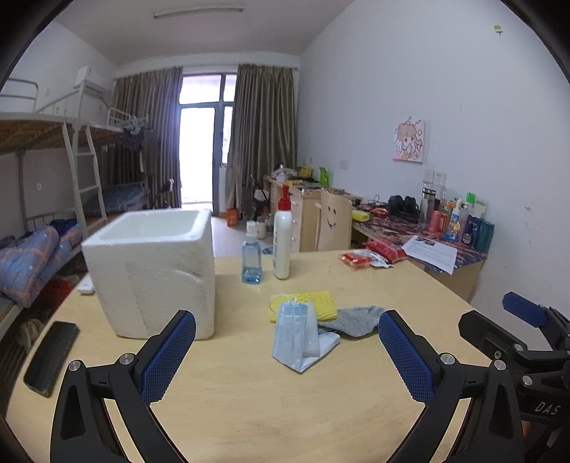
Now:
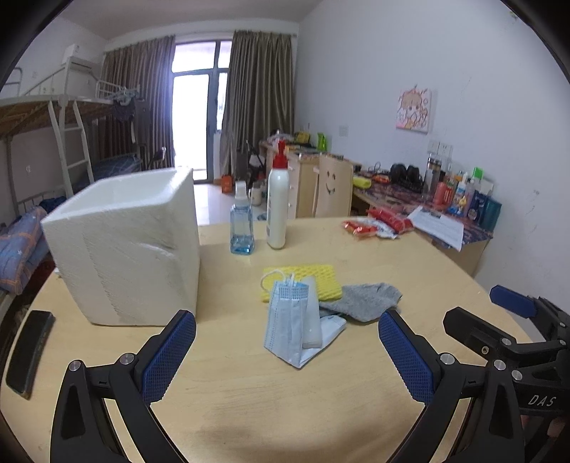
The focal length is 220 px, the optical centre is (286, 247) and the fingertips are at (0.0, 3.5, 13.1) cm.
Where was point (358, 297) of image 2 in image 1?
[351, 317]
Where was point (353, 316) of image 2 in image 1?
[346, 332]
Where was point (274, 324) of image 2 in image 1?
[280, 337]
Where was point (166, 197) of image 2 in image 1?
[197, 234]
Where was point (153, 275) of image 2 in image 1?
[183, 296]
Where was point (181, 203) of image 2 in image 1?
[206, 240]
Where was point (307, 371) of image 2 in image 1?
[308, 375]
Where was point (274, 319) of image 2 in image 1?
[280, 332]
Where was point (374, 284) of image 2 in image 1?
[366, 307]
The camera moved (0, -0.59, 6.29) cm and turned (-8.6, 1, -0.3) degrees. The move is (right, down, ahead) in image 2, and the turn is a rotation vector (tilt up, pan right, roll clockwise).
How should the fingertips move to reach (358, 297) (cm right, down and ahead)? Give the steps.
Match in image 1: (351, 317)
Lens distortion: too large to triangulate
Depth by eye ≈ 29.7 cm
Right of the camera ≈ 10.3 cm
Down from the camera ≈ 7.0 cm
Offset = (right, down, depth) - fingertips = (10.3, 7.0, 29.7) - (0.0, 3.5, 13.1) = (10.3, 3.5, 16.6) cm
If I closed now, would that point be between the fingertips? no
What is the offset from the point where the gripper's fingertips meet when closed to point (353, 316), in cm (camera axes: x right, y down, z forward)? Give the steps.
Match in image 1: (346, 332)
Lens distortion: too large to triangulate
Depth by eye ≈ 25.5 cm
Right of the camera ≈ 8.3 cm
Down from the camera ≈ 8.5 cm
Offset = (right, down, depth) - fingertips = (8.3, 8.5, 25.5) - (0.0, 3.5, 13.1) = (8.3, 5.0, 12.4) cm
If I closed now, would that point be between the fingertips? no
